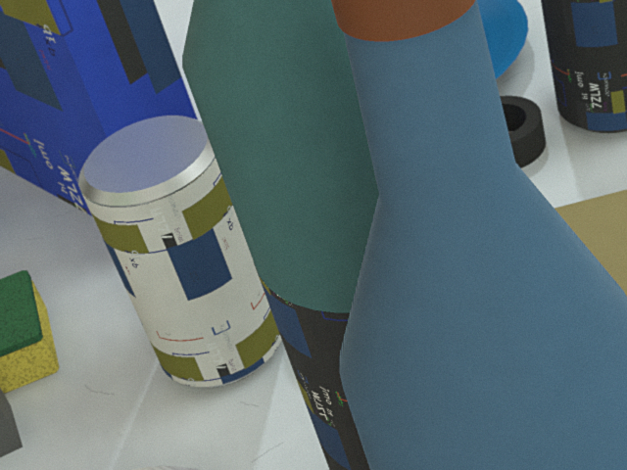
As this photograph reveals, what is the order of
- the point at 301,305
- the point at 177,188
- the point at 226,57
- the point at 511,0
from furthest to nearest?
the point at 511,0, the point at 177,188, the point at 301,305, the point at 226,57

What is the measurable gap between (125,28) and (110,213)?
0.471ft

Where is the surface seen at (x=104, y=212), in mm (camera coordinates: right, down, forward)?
(-92, -10, 539)

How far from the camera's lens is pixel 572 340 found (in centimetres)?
28.3

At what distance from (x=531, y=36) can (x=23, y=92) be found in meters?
0.32

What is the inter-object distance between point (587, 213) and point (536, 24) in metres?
0.25

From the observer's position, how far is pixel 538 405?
281 mm

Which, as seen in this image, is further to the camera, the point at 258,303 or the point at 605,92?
the point at 605,92

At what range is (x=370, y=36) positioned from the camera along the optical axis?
0.806 ft

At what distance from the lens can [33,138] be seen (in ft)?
2.43

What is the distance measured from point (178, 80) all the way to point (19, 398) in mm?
190

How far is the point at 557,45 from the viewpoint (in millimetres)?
659

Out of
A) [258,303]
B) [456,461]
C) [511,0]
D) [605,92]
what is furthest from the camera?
[511,0]

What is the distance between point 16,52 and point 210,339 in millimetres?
214

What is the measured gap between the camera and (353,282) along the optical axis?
0.37 metres

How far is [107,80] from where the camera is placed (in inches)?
25.33

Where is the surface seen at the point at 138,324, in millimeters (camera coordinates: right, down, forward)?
(-93, 48, 655)

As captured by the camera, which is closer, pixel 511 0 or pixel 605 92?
pixel 605 92

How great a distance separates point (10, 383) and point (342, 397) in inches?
10.94

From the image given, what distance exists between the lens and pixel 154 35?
0.66 metres

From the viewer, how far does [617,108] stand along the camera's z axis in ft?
2.18

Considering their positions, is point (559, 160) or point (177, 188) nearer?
point (177, 188)

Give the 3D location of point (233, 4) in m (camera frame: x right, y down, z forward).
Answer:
(-0.022, -0.063, 0.337)
